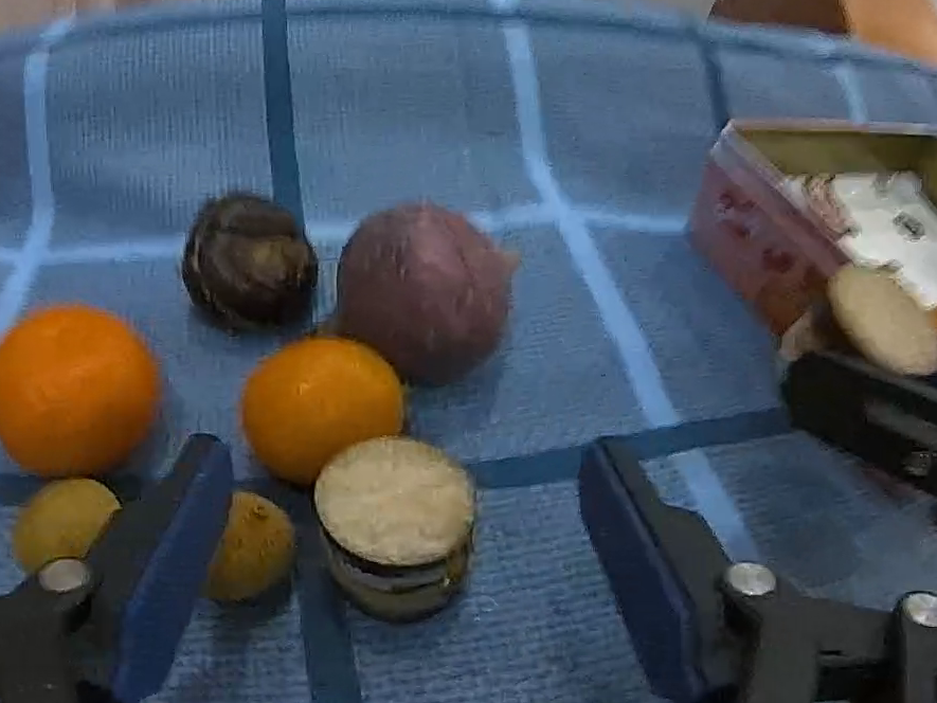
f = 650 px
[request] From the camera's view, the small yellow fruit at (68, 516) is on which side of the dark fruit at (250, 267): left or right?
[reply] left
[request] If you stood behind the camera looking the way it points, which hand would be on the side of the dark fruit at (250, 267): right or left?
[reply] left
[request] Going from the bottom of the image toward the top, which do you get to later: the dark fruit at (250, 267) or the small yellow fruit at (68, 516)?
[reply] the dark fruit
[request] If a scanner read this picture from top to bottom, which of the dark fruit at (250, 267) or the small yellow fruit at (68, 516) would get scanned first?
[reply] the dark fruit
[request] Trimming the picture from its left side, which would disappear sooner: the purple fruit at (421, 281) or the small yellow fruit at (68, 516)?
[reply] the small yellow fruit
